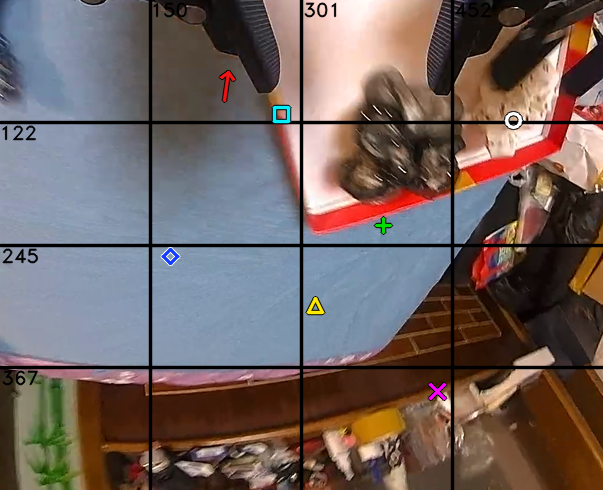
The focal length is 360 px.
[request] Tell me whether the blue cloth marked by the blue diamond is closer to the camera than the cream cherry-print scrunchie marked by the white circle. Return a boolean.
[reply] false
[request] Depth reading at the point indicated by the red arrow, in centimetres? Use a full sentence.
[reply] The depth of the point indicated by the red arrow is 20.8 cm.
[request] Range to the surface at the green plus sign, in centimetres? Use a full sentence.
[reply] The z-distance from the camera to the surface at the green plus sign is 35.8 cm.
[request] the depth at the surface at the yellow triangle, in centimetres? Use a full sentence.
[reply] Relative to the camera, the surface at the yellow triangle sits at a depth of 43.6 cm.
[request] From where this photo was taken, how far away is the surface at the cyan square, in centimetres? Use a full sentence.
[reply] From the lens, the surface at the cyan square is about 22.7 cm away.
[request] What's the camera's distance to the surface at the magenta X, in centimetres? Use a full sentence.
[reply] The surface at the magenta X lies at roughly 74.1 cm from the camera.
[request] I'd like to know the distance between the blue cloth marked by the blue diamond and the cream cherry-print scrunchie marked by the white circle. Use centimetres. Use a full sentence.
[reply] The vector from the blue cloth marked by the blue diamond to the cream cherry-print scrunchie marked by the white circle has a length of 31.9 cm.
